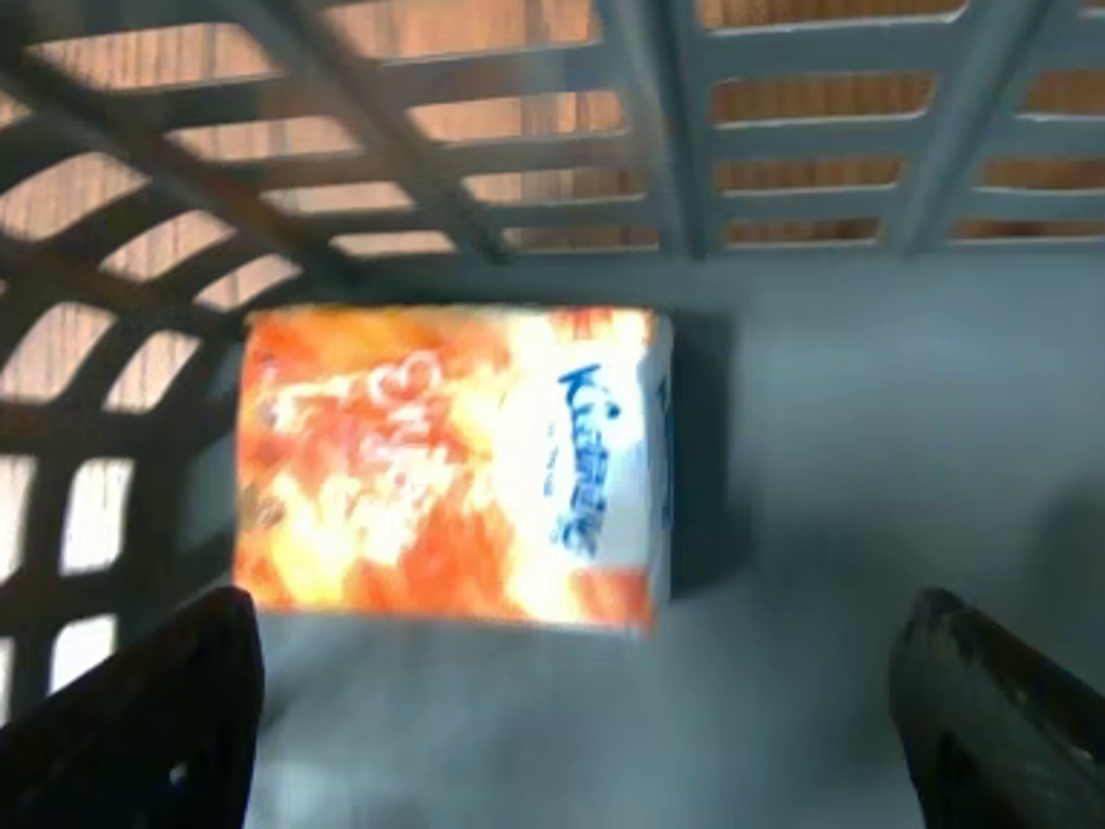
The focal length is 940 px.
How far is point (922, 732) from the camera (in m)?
0.088
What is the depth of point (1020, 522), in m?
0.162
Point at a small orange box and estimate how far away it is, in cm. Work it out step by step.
Pixel: (456, 427)
Edges: (451, 618), (454, 310)
Size in pixels = sqrt((454 - 451)^2 + (618 - 310)^2) = 308 px
Physical size: about 4.8 cm
Distance = focal length * physical size / size in pixels = 940 * 4.8 / 308 = 14.6 cm
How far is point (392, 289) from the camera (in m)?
0.187
